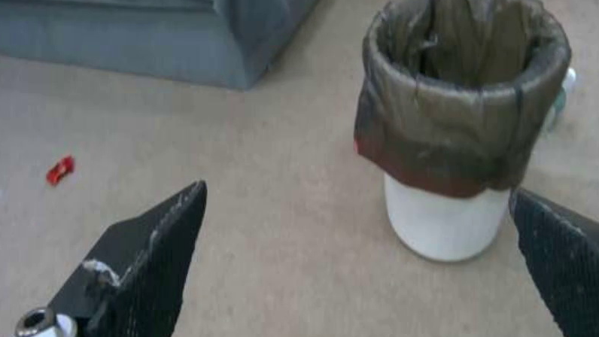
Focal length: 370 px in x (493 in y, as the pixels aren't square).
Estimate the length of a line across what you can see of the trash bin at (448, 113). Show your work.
Actual span: about 22.4 cm
Edges: (365, 78), (531, 149)
Apparent span = sqrt((531 - 365)^2 + (149 - 78)^2) = 181 px
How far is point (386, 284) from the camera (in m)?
0.590
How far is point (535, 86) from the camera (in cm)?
41.2
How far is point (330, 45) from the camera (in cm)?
108.4
